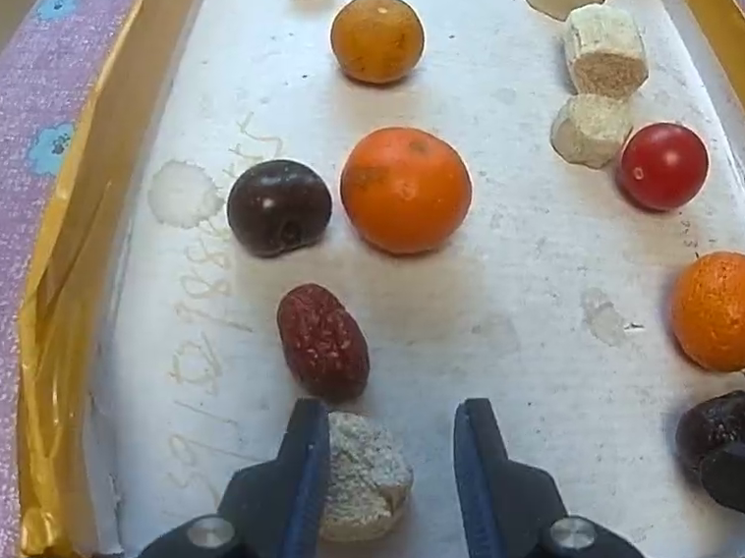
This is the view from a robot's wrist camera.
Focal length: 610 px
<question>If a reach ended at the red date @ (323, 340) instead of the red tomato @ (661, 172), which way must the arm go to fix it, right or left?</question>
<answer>right</answer>
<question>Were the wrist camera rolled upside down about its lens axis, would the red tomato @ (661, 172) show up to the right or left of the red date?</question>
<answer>left</answer>
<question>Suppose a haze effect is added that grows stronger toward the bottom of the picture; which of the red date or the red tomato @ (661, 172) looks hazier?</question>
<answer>the red date</answer>
